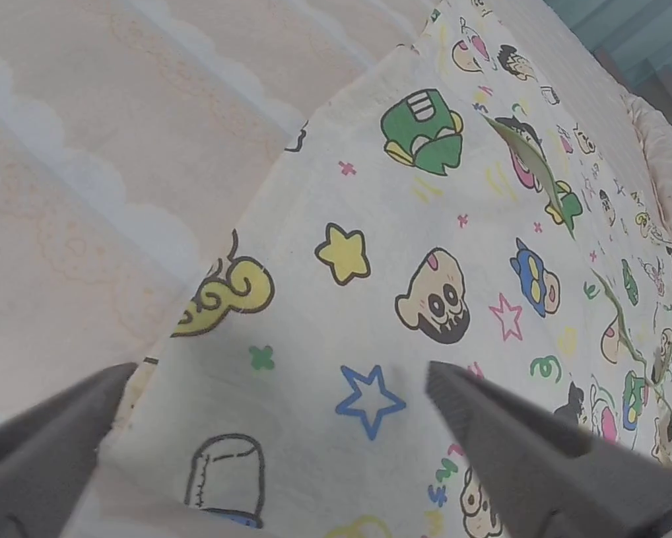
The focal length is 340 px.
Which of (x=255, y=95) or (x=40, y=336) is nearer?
(x=40, y=336)

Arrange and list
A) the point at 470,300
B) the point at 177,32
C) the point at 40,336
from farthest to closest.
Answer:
1. the point at 470,300
2. the point at 177,32
3. the point at 40,336

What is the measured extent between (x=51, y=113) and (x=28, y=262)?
0.051 metres

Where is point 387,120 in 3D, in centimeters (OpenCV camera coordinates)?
(2.5, -6.7, 14.8)

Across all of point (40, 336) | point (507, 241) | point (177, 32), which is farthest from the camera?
point (507, 241)

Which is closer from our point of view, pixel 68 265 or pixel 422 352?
pixel 68 265

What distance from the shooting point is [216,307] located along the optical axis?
9.4cm

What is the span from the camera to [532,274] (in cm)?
19.4

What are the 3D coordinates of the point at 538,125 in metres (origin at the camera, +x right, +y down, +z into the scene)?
(0.182, -0.116, 0.263)

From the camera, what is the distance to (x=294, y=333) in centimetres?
10.6

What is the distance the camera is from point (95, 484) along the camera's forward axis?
0.071m

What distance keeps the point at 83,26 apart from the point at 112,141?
2.31 inches

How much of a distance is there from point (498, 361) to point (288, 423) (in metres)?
0.106

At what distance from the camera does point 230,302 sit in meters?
0.096

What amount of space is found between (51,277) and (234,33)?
12.9 centimetres

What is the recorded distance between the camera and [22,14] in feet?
0.242

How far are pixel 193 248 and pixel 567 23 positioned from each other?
1715 millimetres

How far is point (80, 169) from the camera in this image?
3.27 inches

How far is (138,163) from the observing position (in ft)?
0.308

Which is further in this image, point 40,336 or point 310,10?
point 310,10

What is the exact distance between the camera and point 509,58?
0.291 meters

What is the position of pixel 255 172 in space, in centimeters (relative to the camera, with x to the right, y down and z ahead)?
(-2.9, -3.4, 11.7)

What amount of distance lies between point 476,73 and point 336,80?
0.142 meters
